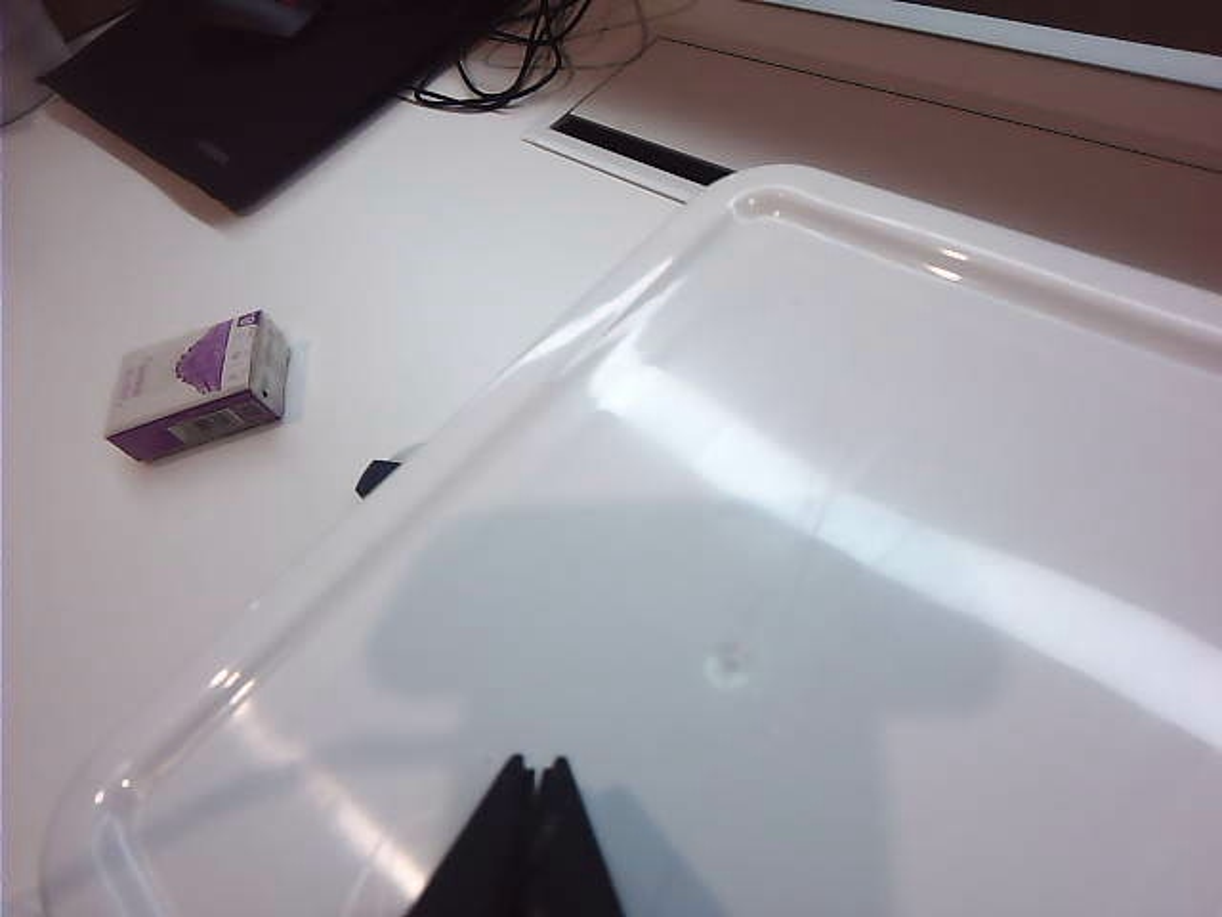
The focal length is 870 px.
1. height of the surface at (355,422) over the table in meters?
Relative to the table, the height of the surface at (355,422) is 0.000m.
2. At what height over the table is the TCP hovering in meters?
The tool tip's height over the table is 0.166m.
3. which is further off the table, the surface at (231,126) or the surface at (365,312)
The one that's higher is the surface at (231,126).
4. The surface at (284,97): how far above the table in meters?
The surface at (284,97) is 0.022m above the table.
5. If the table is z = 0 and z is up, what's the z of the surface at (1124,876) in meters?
Relative to the table, the height of the surface at (1124,876) is 0.019m.
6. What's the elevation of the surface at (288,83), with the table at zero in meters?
Relative to the table, the height of the surface at (288,83) is 0.022m.
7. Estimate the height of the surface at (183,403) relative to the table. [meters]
Relative to the table, the height of the surface at (183,403) is 0.028m.
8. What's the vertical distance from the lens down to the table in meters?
The camera is 0.258m above the table.
